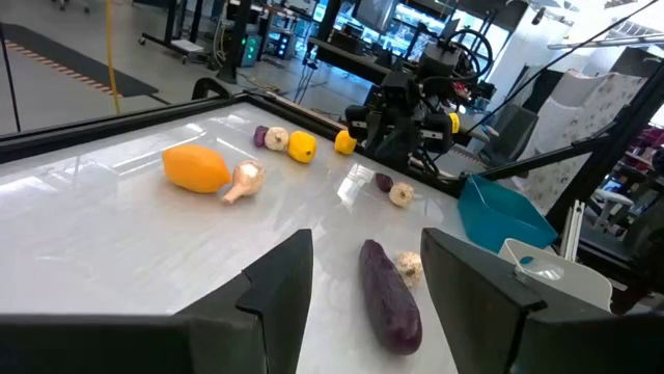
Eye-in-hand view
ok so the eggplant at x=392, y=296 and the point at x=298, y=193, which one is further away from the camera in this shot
point at x=298, y=193
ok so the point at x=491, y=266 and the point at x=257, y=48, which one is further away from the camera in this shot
point at x=257, y=48
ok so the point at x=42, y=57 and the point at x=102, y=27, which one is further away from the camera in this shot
point at x=102, y=27
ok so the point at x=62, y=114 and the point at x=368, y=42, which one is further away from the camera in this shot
point at x=62, y=114
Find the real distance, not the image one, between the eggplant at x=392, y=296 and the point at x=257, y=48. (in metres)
4.28
